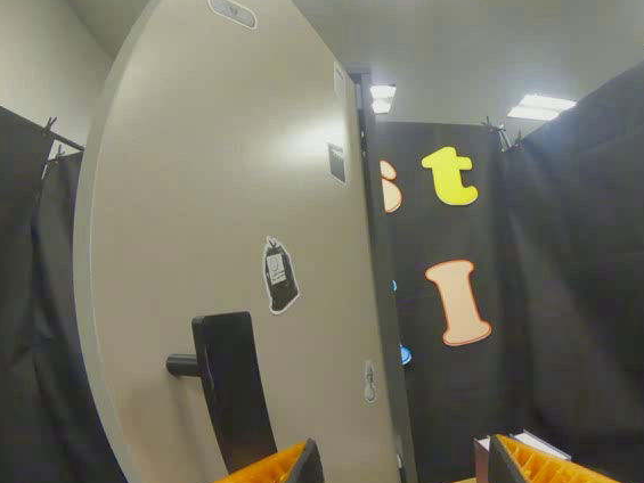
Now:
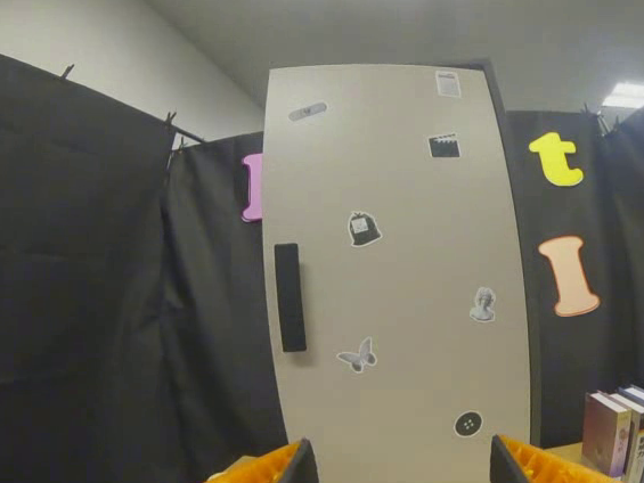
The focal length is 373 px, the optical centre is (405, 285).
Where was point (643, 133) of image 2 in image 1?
[547, 149]
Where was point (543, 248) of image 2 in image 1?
[430, 273]
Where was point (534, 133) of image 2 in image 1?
[428, 147]
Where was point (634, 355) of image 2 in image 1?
[528, 387]
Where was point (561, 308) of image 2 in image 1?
[449, 336]
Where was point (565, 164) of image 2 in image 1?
[459, 181]
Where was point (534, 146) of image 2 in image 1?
[427, 161]
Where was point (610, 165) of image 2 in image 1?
[508, 183]
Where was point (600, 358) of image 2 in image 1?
[491, 388]
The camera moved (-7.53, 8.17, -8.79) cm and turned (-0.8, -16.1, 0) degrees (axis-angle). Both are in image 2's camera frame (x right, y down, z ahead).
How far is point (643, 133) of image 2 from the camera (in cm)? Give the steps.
Same point in image 1: (547, 149)
Lens distortion: too large to triangulate
Depth by eye: about 103.8 cm
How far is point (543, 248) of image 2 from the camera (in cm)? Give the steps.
Same point in image 1: (430, 273)
Lens distortion: too large to triangulate
Depth by eye: about 123.4 cm
